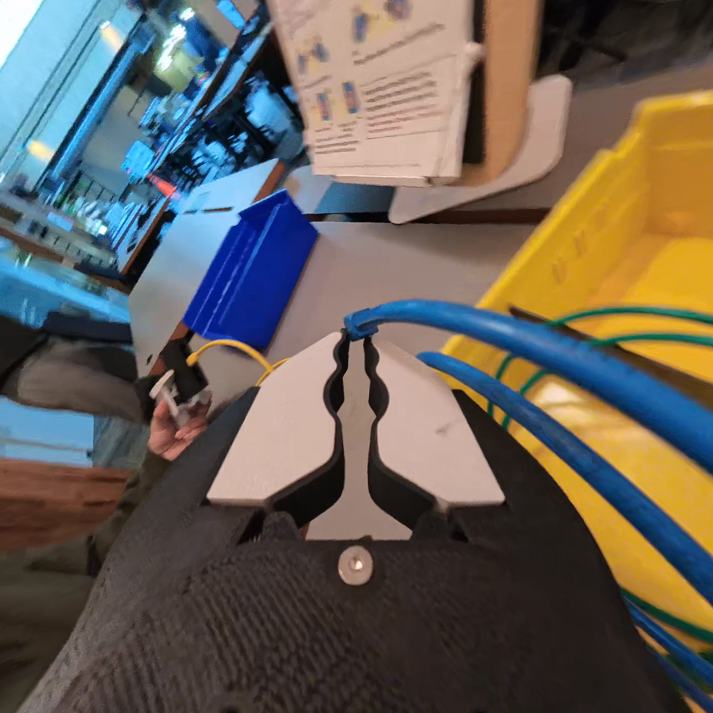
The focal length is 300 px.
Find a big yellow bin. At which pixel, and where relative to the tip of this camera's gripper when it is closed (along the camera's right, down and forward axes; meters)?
(617, 270), offset (0.216, -0.064, 0.103)

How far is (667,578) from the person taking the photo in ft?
0.564

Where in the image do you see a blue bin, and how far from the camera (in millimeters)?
(250, 281), 518 millimeters

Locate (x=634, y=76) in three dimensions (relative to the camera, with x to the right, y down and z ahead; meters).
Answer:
(1.035, -1.044, 1.116)

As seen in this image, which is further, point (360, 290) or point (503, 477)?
point (360, 290)

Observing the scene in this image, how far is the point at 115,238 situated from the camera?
438.4cm

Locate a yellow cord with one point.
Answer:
(224,343)

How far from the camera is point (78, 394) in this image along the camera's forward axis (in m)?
1.148

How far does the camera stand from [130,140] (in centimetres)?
484.4

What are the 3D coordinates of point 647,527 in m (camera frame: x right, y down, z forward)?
(0.068, 0.040, 0.070)

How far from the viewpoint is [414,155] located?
0.967 feet

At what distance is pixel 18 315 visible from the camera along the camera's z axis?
4.752m

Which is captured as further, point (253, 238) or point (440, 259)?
point (253, 238)

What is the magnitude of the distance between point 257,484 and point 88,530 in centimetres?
113.3

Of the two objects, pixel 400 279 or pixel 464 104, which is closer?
pixel 464 104

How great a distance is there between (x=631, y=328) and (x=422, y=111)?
0.831 feet

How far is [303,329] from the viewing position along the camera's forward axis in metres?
0.516

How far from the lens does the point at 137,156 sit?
16.230 ft

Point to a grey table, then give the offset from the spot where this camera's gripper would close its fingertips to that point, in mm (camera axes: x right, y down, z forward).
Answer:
(386, 270), offset (43, -119, 295)

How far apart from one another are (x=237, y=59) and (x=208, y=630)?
4.775 metres

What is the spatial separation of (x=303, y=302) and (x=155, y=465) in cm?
37.4

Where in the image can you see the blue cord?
(501,339)
